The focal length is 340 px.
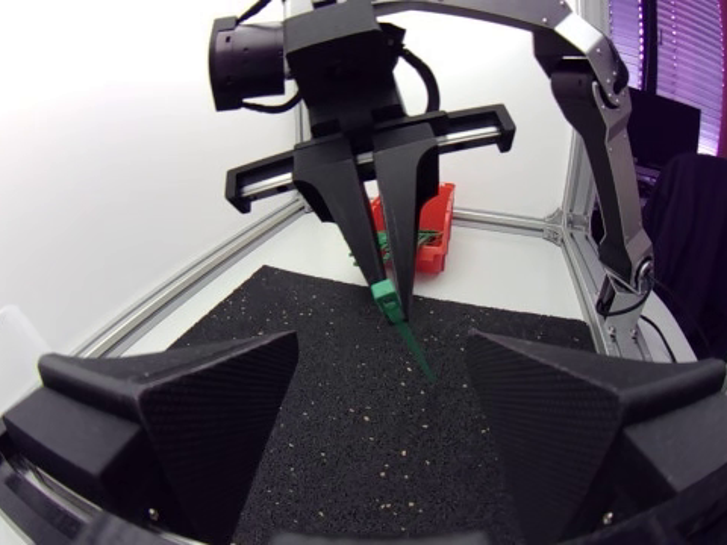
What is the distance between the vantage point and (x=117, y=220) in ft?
1.450

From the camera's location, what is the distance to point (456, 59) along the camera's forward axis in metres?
0.676

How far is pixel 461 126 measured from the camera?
0.167m

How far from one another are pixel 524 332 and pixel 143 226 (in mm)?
633

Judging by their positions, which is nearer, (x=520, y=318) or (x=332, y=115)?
(x=332, y=115)

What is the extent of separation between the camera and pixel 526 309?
0.525m

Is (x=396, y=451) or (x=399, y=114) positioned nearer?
(x=399, y=114)

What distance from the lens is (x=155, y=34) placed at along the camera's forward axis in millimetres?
391

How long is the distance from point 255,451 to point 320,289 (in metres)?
0.503

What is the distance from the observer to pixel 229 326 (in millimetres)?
487

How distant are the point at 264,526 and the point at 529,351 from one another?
0.970 ft

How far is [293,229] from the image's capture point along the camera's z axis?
0.841 metres

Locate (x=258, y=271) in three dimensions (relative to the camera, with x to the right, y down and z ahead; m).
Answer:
(-0.199, 0.000, 0.628)

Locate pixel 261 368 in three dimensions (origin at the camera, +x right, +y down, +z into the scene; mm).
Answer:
(-26, 24, 81)

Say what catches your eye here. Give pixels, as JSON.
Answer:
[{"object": "tie", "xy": [399, 317]}]

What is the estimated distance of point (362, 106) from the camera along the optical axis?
151 mm

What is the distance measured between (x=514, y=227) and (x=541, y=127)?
26.1cm

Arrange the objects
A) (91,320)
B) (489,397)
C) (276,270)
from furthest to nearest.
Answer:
(276,270), (91,320), (489,397)
